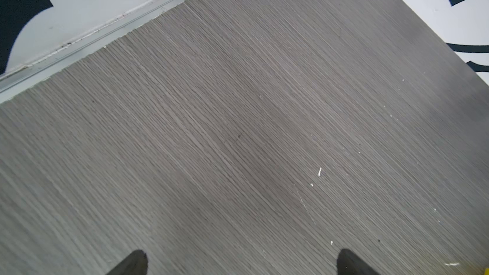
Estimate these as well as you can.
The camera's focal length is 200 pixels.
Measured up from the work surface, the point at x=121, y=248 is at 0 mm.
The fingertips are 83 mm off the work surface.
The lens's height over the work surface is 185 mm.
